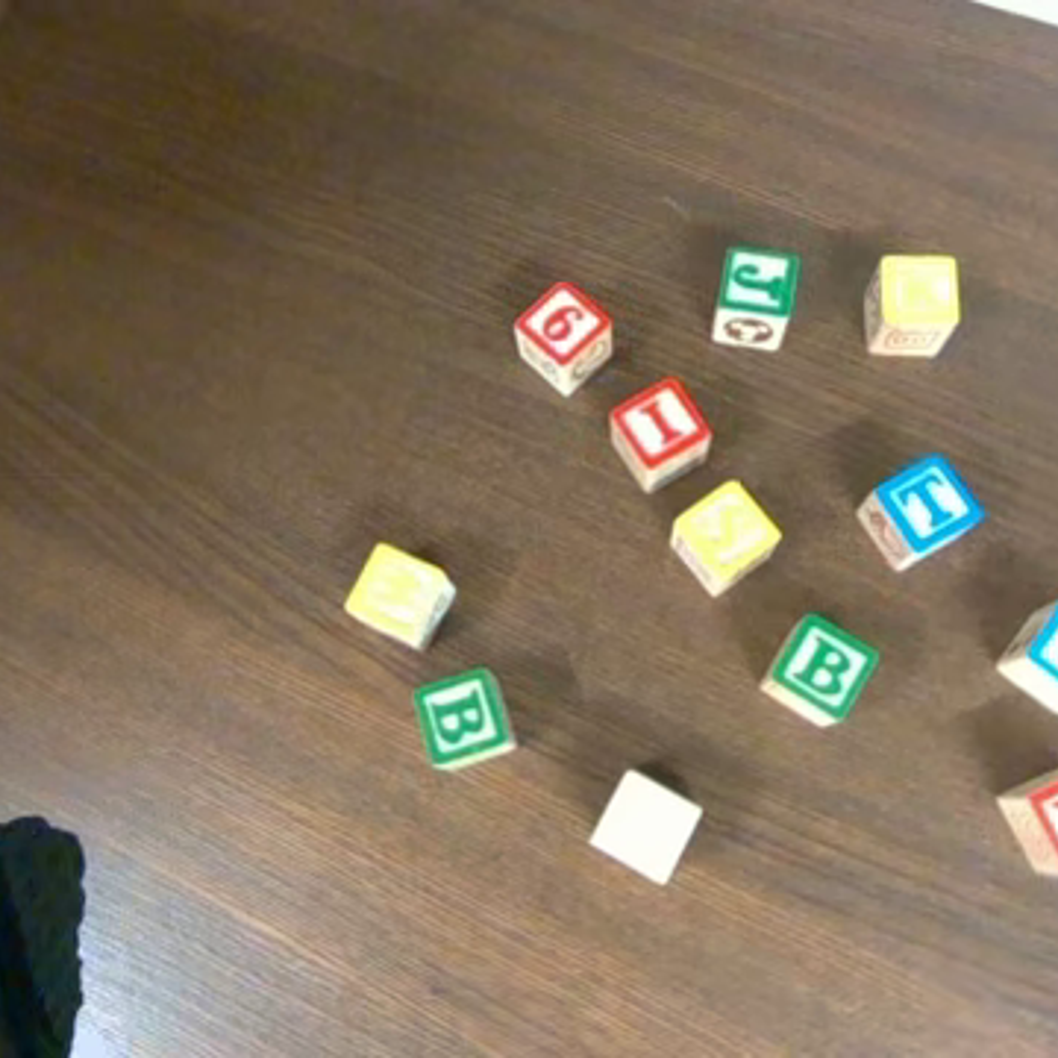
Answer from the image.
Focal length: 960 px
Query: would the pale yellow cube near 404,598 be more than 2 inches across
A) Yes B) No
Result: B)
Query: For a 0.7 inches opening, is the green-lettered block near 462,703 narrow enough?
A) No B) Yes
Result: A)
